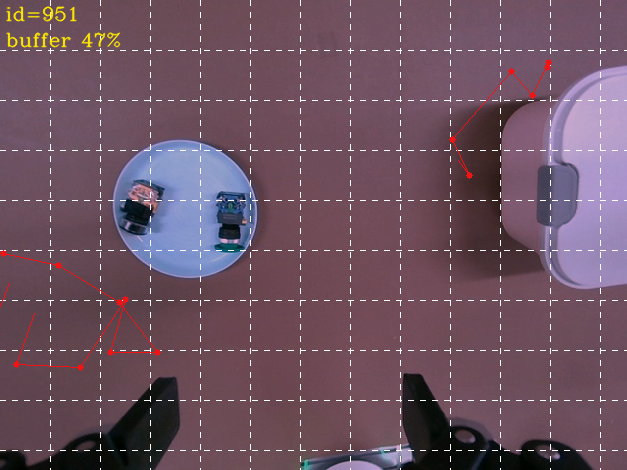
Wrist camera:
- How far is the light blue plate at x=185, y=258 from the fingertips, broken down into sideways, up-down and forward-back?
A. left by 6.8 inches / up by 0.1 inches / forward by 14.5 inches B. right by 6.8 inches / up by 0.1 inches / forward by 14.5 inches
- A. left by 6.8 inches / up by 0.1 inches / forward by 14.5 inches
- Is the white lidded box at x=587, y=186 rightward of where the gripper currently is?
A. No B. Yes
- B. Yes
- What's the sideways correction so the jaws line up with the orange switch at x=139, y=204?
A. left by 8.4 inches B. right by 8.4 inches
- A. left by 8.4 inches
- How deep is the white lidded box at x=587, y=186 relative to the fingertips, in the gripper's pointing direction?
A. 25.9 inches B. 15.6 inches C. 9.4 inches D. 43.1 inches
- C. 9.4 inches
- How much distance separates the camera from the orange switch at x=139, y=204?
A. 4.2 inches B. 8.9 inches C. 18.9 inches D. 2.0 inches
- C. 18.9 inches
